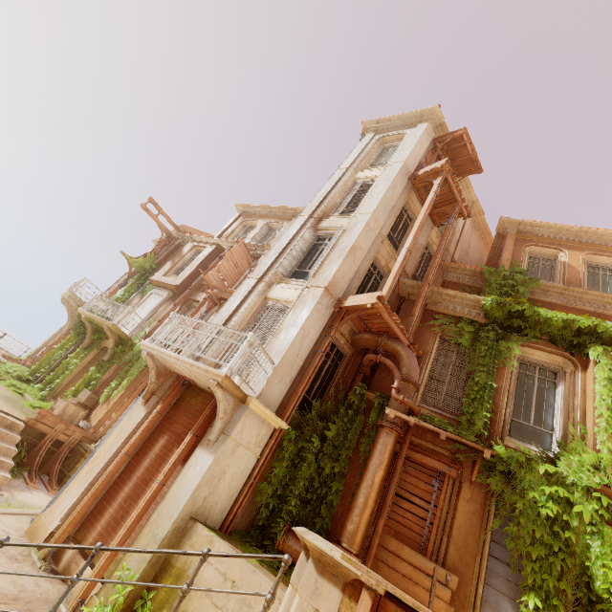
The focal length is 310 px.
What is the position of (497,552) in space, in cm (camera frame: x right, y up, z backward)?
(420, -540, -671)

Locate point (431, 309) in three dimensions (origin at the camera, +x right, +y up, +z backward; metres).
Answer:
(4.42, -0.12, -10.76)

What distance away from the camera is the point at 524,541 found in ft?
22.1

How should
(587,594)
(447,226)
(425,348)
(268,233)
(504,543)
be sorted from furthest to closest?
(268,233)
(447,226)
(425,348)
(504,543)
(587,594)

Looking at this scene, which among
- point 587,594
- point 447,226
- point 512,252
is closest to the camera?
point 587,594

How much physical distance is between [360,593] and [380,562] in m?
5.23

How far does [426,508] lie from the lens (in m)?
7.38

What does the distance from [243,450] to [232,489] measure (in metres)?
0.77

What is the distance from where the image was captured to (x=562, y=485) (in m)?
6.85

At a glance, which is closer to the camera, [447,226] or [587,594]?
[587,594]

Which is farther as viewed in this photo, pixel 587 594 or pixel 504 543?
pixel 504 543

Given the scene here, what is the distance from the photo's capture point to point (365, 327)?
9852mm

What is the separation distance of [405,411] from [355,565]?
570 cm

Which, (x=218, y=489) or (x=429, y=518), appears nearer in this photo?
(x=218, y=489)

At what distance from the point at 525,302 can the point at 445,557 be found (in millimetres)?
7325

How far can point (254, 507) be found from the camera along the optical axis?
6.85m

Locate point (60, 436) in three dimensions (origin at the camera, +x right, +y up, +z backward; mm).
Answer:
(-8867, -4719, -11062)

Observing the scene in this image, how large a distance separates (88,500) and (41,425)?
594 centimetres

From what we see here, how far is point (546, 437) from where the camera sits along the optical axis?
8.11 meters

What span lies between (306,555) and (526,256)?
16.3 metres

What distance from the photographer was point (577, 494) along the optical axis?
6691 millimetres

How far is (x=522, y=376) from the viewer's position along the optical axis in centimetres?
923

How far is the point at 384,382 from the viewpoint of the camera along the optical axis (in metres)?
9.21
